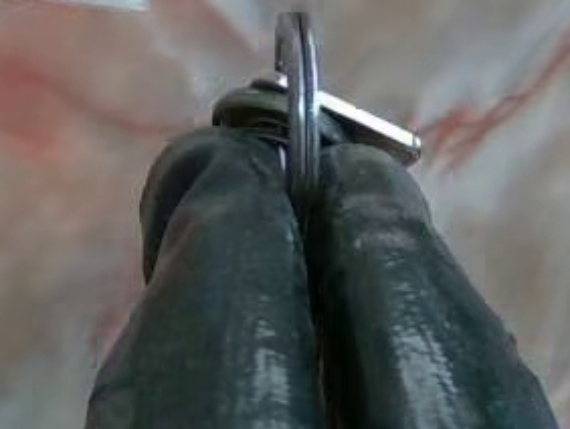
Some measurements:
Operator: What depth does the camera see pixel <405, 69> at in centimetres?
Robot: 21.9 cm
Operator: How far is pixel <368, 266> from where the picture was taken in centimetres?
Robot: 6.9 cm
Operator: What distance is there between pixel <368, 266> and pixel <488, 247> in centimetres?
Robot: 22.0 cm
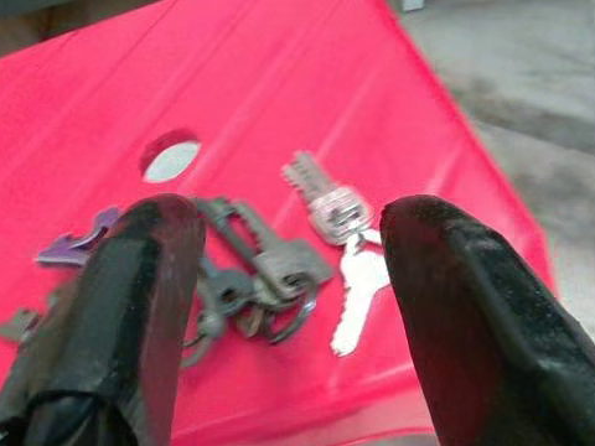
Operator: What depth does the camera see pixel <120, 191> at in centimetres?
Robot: 22.4 cm
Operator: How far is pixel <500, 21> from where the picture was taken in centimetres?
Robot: 89.6 cm
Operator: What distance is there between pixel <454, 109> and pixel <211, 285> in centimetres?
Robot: 12.9 cm
